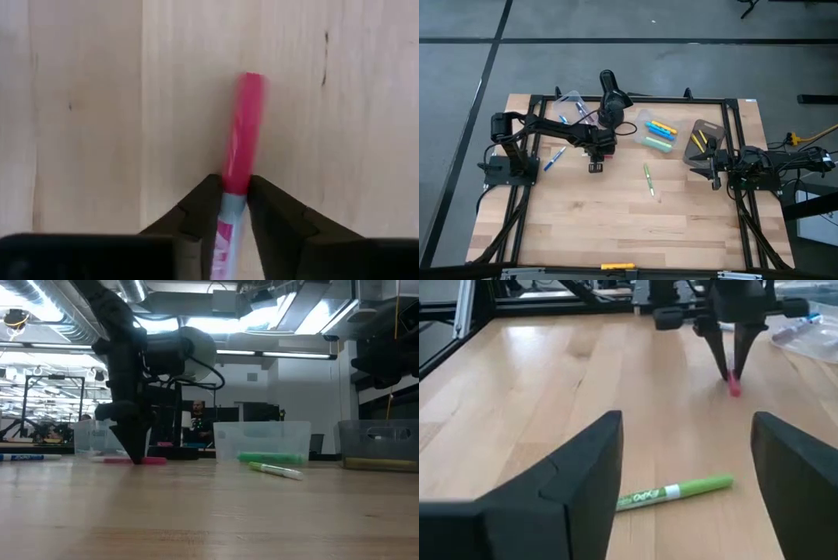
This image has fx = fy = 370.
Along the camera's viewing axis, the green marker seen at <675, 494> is 12 in out.
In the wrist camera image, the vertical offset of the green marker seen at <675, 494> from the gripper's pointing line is 6 in down.
